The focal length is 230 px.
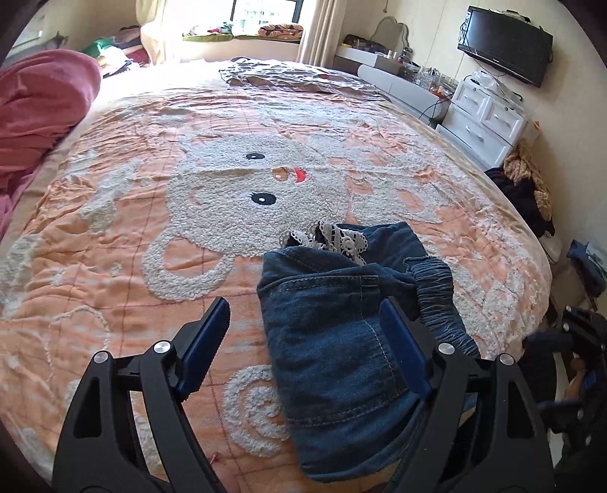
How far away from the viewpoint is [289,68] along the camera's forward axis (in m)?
0.991

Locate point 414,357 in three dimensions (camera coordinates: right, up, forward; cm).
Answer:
(4.0, -4.2, 7.0)

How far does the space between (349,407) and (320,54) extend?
2.807m

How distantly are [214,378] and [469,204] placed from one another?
1.654 ft

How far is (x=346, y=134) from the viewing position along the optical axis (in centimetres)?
47.8

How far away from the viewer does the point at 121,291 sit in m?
0.164

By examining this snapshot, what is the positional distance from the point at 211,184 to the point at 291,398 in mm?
259

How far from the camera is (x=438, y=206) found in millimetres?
350

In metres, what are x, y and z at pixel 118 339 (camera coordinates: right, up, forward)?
(-0.151, -0.080, 0.135)

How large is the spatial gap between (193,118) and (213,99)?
0.522ft

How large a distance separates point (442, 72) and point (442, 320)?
7.039ft

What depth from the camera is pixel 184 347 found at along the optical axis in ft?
0.234

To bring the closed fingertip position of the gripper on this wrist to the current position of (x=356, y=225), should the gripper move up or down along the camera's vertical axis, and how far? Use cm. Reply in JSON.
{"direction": "up", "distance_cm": 5.5}

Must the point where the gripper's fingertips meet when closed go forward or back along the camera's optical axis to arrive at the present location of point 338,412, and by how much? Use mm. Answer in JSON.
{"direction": "back", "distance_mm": 26}

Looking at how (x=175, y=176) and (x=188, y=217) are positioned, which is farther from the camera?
(x=175, y=176)

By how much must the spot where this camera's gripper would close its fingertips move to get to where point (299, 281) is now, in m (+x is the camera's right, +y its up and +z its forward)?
(-0.002, 0.008, 0.027)

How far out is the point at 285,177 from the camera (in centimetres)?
31.4

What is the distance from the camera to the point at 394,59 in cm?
158.9

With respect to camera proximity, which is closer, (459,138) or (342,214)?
(342,214)

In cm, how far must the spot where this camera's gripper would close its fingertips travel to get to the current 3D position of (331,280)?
3.3

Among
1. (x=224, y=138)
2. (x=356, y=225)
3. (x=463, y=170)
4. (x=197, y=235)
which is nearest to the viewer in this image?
(x=197, y=235)

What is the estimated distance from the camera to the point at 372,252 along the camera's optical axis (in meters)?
0.227

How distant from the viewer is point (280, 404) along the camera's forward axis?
13.3 centimetres

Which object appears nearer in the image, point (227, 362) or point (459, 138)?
point (227, 362)

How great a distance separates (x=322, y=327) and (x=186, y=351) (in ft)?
0.303

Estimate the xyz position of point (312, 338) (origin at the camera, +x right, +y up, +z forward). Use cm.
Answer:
(0.6, -6.0, 13.7)

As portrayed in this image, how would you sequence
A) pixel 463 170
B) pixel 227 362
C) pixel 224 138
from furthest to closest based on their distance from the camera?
pixel 463 170 > pixel 224 138 > pixel 227 362
